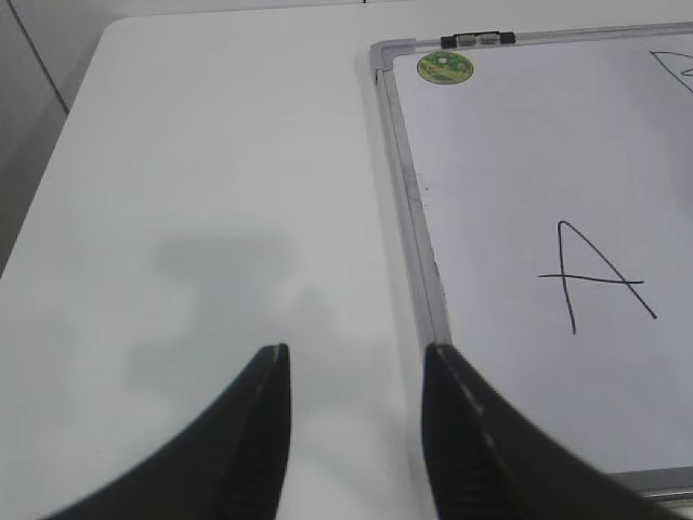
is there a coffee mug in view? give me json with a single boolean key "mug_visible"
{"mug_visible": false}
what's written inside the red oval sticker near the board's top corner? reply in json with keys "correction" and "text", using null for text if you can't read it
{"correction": "the oval sticker is green and yellowish, not red", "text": null}
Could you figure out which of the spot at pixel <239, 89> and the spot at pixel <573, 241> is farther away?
spot at pixel <239, 89>
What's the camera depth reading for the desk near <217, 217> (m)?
0.376
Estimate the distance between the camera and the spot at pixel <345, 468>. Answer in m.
0.273
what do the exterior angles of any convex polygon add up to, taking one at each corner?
they always add up to 360 degrees.
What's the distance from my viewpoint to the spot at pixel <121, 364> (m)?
0.308
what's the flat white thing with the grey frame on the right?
it looks like a whiteboard lying on the table.
